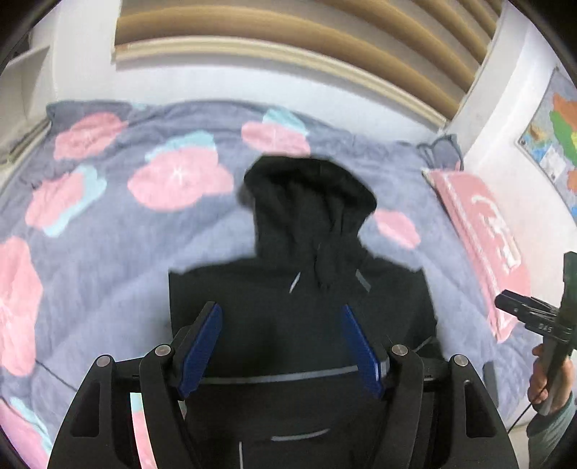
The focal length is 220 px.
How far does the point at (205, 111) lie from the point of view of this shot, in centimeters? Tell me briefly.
The point at (205, 111) appears at a camera distance of 58.3 centimeters.
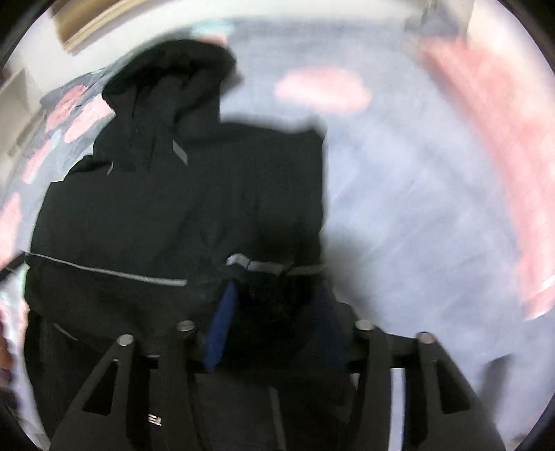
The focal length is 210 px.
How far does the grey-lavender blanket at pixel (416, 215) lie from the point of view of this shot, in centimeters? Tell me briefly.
The grey-lavender blanket at pixel (416, 215) appears at a camera distance of 16.4 centimeters.
